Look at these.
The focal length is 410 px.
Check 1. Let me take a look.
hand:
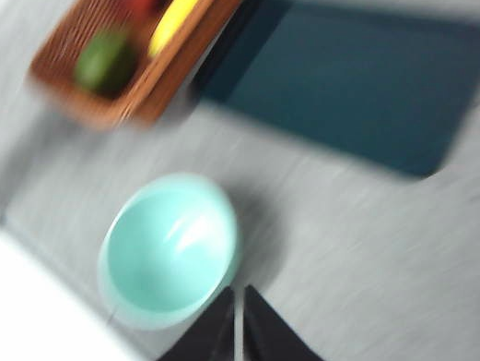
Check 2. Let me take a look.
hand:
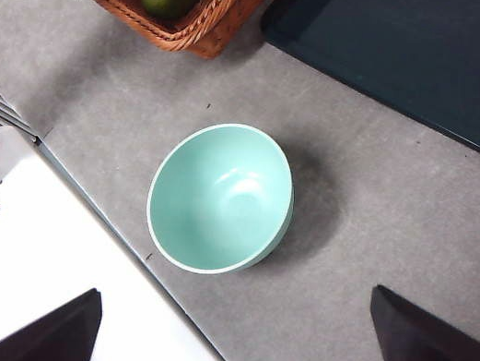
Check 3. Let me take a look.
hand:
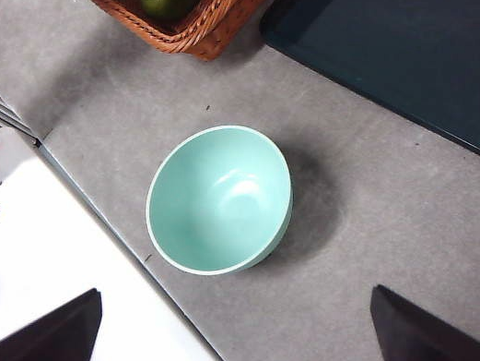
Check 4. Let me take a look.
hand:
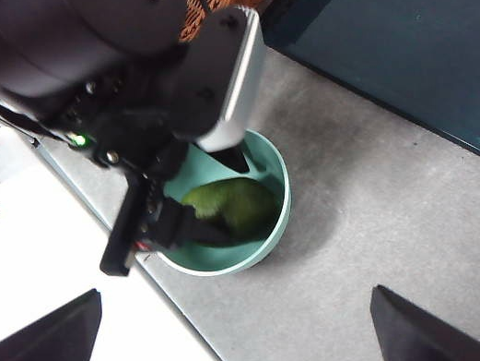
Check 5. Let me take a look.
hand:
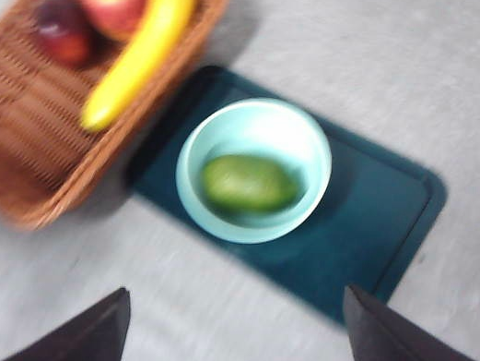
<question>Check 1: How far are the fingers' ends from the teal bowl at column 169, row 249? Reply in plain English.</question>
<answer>0.272 m, roughly.</answer>
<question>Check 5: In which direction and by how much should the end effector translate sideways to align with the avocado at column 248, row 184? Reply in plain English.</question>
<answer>Something like 0.009 m right.</answer>
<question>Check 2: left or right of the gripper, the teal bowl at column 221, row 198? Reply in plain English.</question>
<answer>My answer: left.</answer>
